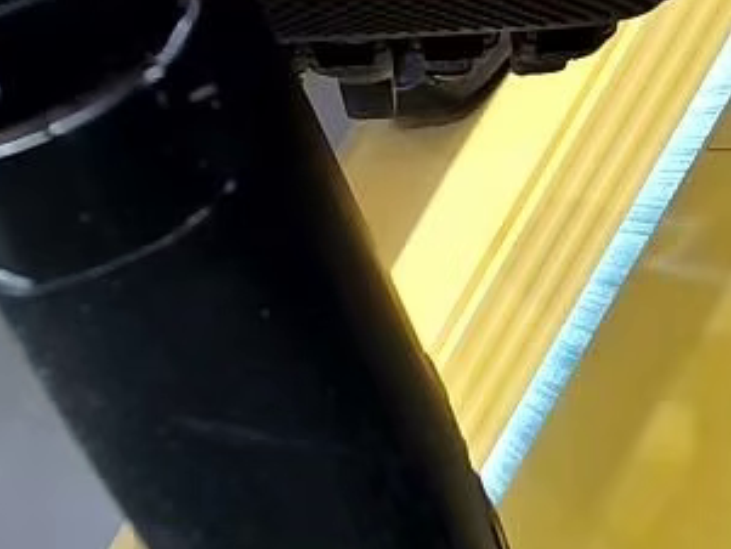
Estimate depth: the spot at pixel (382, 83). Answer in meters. 0.120
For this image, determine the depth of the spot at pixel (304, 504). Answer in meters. 0.071
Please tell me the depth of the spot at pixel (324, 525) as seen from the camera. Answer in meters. 0.072
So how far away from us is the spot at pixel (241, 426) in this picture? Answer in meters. 0.067
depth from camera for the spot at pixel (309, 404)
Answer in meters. 0.067
